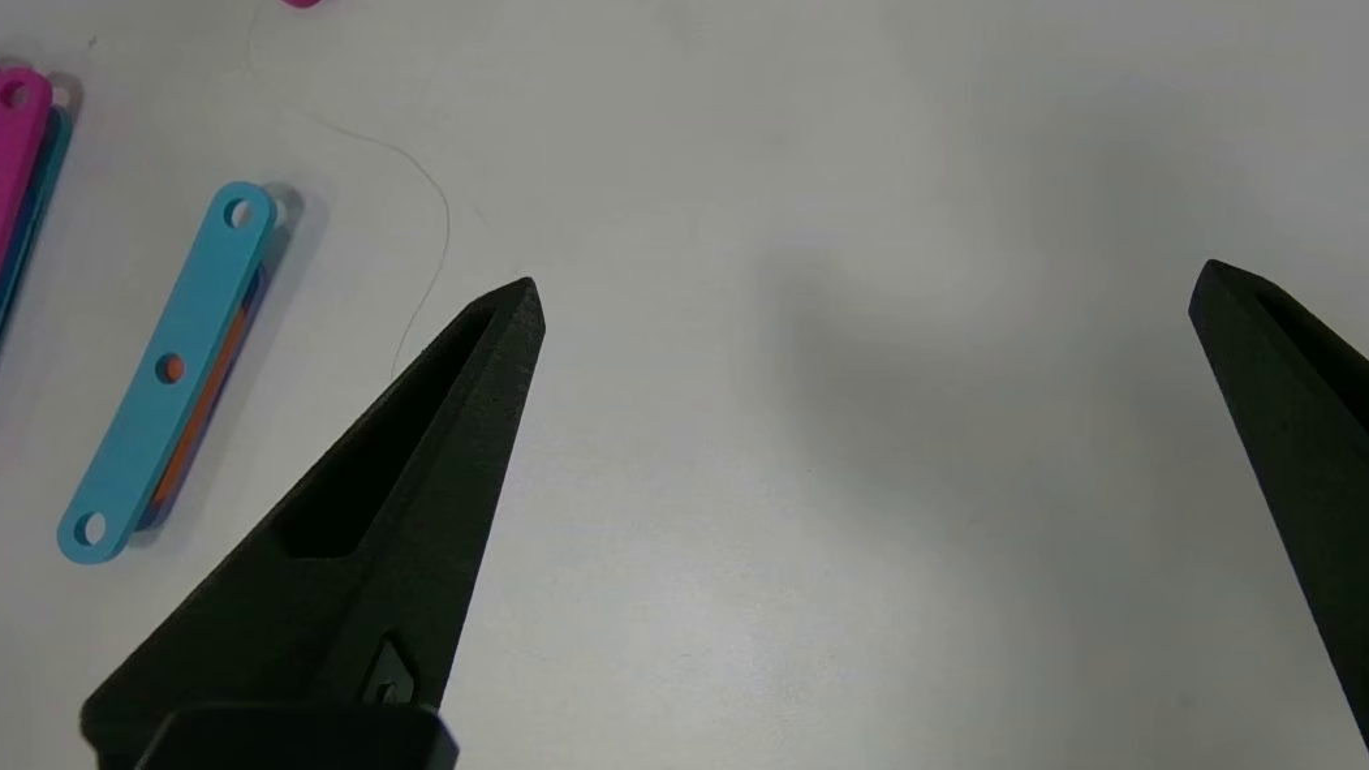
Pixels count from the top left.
The longest side of the slanted blue strip at pixel <225, 258> is approximately 11.8 centimeters.
